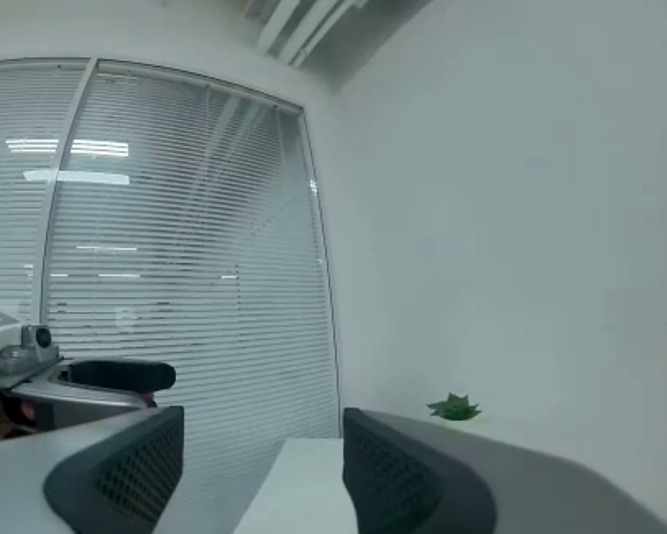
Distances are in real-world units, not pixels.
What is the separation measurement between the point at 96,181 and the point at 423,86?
4.920ft

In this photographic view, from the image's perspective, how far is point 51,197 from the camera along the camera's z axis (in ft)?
1.540

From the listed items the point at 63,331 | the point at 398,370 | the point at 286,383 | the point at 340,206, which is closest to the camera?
the point at 63,331

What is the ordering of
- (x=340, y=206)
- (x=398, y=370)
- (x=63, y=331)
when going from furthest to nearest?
(x=340, y=206), (x=398, y=370), (x=63, y=331)

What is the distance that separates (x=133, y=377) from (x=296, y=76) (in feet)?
6.049

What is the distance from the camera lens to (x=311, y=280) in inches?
44.49

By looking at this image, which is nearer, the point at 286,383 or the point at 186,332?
the point at 186,332

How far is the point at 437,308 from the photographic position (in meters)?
1.049

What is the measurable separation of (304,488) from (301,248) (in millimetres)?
910

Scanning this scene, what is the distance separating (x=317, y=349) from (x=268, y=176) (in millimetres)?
821

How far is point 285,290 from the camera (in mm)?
1019

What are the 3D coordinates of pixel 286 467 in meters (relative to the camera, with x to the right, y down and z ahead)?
(-0.107, 0.603, 0.609)

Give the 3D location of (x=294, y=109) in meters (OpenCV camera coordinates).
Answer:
(-0.183, -0.931, 1.337)

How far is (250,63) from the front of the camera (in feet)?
3.951

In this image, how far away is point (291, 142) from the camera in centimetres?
125.9

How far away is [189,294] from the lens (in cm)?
75.0

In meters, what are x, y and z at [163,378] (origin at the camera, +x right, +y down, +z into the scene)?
(-0.148, 0.101, 0.173)

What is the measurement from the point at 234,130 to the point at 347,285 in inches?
36.27

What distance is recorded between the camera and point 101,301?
1.788 feet

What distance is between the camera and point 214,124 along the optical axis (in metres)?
0.979

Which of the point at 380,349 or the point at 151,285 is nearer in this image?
the point at 151,285

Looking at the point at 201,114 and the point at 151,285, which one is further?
the point at 201,114

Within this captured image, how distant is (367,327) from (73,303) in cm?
121.4
